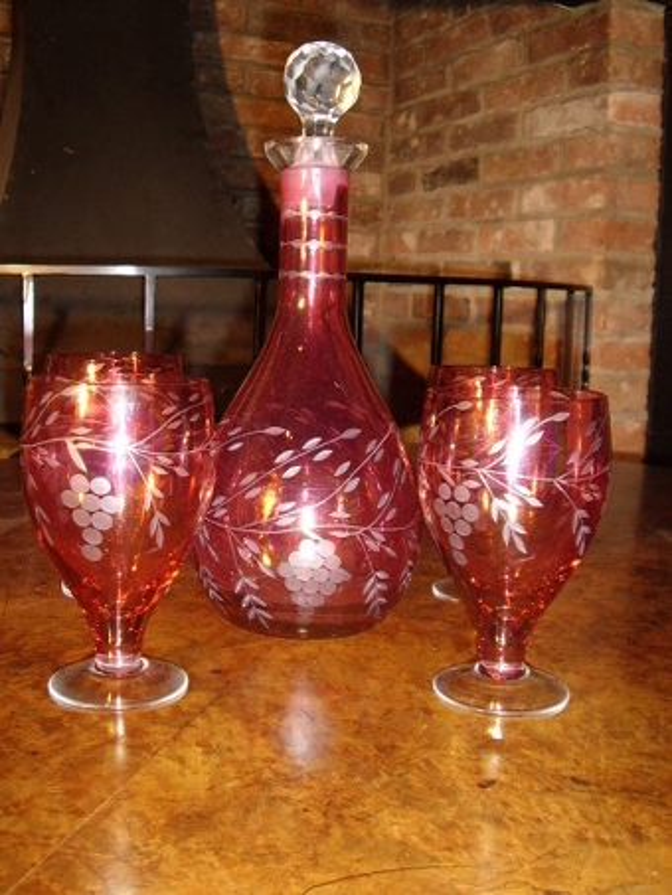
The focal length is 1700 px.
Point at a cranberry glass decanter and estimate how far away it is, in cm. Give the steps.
Pixel: (309, 415)
Opposite edges: (303, 635), (321, 42)
Size in pixels = √((321 − 303)² + (635 − 42)²) = 593 px
Actual size ≈ 26.8 cm
Distance = focal length × actual size / size in pixels = 1700 × 26.8 / 593 = 76.8 cm
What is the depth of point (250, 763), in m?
0.641
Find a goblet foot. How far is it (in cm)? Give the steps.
Pixel: (117, 688)
Opposite edges: (48, 688), (188, 684)
Size in pixels = √((188 − 48)² + (688 − 684)²) = 140 px
Actual size ≈ 5.8 cm
Distance = focal length × actual size / size in pixels = 1700 × 5.8 / 140 = 70.4 cm
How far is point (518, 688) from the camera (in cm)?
71.3
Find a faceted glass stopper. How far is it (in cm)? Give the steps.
Pixel: (321, 85)
Opposite edges: (317, 135), (325, 42)
Size in pixels = √((325 − 317)² + (135 − 42)²) = 93 px
Actual size ≈ 4.3 cm
Distance = focal length × actual size / size in pixels = 1700 × 4.3 / 93 = 78.6 cm
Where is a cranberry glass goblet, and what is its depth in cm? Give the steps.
Pixel: (510, 526)
Opposite edges: (495, 712), (522, 388)
Size in pixels = √((522 − 495)² + (712 − 388)²) = 325 px
Actual size ≈ 13.3 cm
Distance = focal length × actual size / size in pixels = 1700 × 13.3 / 325 = 69.6 cm
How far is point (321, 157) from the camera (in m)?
0.772
